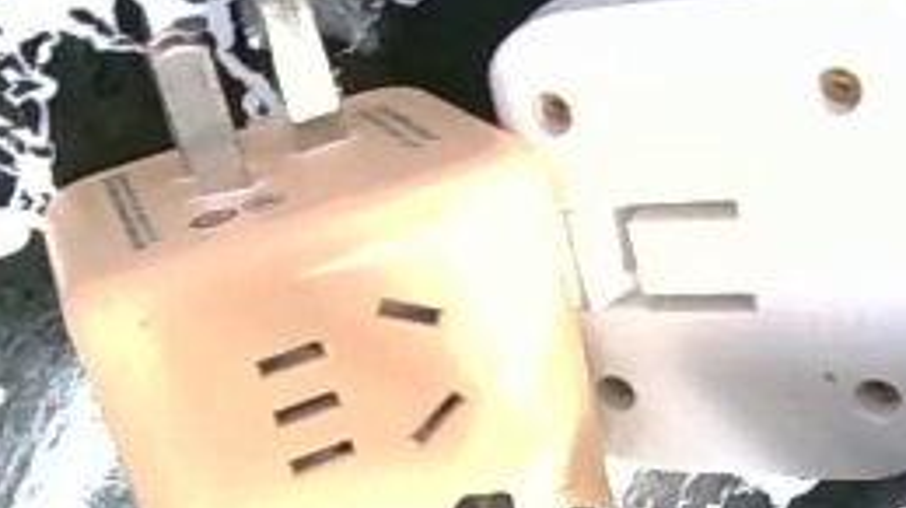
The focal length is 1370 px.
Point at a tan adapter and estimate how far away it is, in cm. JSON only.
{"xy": [316, 303], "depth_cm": 15.1}
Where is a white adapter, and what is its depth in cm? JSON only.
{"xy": [743, 127], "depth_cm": 15.6}
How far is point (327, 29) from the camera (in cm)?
19.7
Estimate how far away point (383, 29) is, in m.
0.201
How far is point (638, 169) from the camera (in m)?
0.165
